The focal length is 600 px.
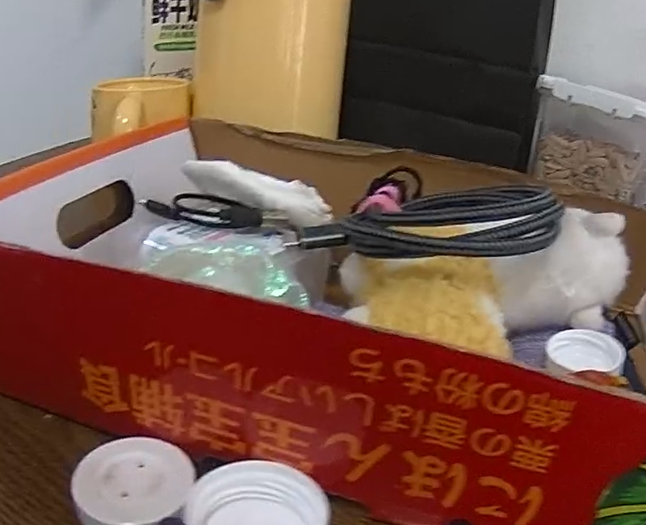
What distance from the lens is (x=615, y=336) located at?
0.233 meters

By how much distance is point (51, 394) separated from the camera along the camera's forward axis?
0.664 feet

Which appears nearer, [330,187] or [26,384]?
[26,384]

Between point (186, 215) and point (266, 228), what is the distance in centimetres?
3.8

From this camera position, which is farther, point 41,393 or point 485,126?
point 485,126

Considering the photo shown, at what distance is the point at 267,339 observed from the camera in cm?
16.0

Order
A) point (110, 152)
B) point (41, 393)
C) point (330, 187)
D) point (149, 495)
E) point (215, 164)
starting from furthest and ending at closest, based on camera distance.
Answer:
point (330, 187)
point (110, 152)
point (215, 164)
point (41, 393)
point (149, 495)

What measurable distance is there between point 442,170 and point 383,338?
22.5 centimetres

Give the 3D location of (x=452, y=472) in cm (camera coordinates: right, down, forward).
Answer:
(3.7, 5.8, 15.8)

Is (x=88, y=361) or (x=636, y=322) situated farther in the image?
(x=636, y=322)

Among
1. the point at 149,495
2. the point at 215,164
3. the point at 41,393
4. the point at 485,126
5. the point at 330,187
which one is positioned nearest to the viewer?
the point at 149,495

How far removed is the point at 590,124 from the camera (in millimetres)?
504

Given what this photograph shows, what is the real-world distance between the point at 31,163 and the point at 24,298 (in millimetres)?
434

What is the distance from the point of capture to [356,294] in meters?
0.234

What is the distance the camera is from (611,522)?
14.7 centimetres

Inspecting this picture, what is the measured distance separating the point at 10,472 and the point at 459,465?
151mm

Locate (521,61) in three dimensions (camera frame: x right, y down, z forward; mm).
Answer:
(184, -198, 531)

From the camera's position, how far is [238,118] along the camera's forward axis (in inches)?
20.74

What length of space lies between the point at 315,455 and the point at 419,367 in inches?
1.85

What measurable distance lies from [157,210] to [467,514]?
0.628 feet

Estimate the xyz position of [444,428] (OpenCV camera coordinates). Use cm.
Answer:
(3.3, 4.3, 15.3)

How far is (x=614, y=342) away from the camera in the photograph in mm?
208

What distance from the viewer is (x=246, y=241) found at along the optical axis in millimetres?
265
